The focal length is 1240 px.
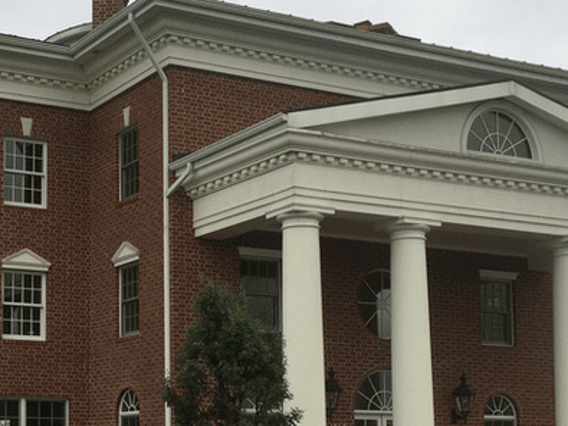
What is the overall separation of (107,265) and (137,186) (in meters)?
1.77

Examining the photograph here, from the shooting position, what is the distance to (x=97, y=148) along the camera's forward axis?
84.0ft

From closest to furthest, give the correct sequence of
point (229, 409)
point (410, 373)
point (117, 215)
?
point (229, 409), point (410, 373), point (117, 215)

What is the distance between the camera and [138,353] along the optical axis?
2324 cm

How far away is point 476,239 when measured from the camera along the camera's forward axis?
2560 centimetres

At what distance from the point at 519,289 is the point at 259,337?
1116 centimetres

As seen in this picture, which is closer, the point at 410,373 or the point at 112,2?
the point at 410,373

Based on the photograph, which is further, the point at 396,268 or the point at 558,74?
the point at 558,74

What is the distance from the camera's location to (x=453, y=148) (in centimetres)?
2217

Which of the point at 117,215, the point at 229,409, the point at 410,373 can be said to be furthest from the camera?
the point at 117,215

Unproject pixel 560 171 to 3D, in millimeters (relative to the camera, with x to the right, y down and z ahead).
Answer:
(4898, -709, 22967)

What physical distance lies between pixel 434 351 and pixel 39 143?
29.9 ft

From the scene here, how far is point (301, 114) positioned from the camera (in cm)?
2022

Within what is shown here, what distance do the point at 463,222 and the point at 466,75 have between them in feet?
18.5

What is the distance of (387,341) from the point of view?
24.8m

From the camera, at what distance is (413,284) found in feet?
69.6

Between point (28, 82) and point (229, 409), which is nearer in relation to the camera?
point (229, 409)

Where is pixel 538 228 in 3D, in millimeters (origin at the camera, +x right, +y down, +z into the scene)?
(4531, 292, 22918)

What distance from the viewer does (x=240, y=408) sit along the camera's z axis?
17.3 m

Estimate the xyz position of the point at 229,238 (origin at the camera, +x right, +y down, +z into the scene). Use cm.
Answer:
(-101, 46, 2295)

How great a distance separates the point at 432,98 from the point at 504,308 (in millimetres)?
6778

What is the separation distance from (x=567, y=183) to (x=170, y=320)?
758 cm

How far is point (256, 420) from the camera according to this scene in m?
17.2
